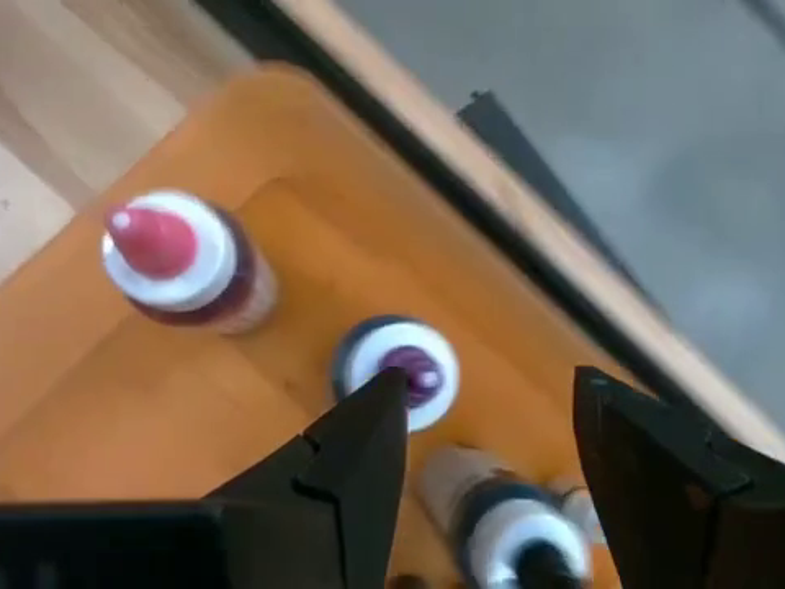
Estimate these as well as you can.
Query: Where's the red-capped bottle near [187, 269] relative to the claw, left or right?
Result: Hmm, left.
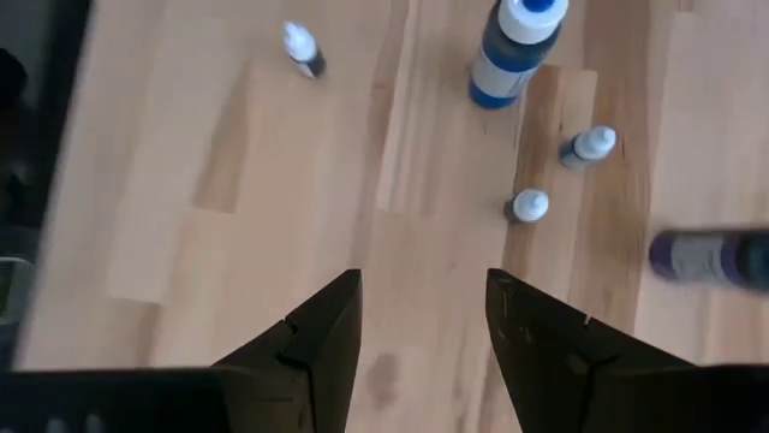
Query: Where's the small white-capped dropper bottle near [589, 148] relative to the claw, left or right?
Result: Hmm, right.
